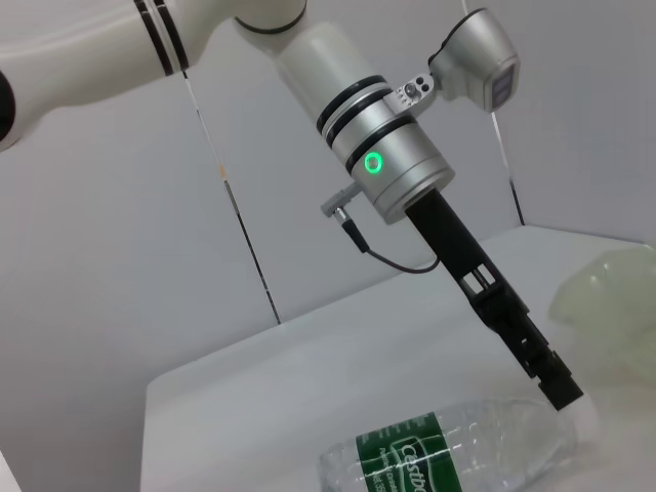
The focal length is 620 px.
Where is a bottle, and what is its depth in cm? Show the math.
Location: (488, 445)
Edge pixels: (325, 452), (577, 442)
Apparent span = sqrt((577 - 325)^2 + (452 - 442)^2) = 252 px
Actual span: about 16.4 cm
Distance from the camera = focal length * actual span / apparent span = 620 * 16.4 / 252 = 40.3 cm
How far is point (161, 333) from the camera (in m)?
0.857
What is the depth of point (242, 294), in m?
0.878
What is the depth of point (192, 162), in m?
0.831
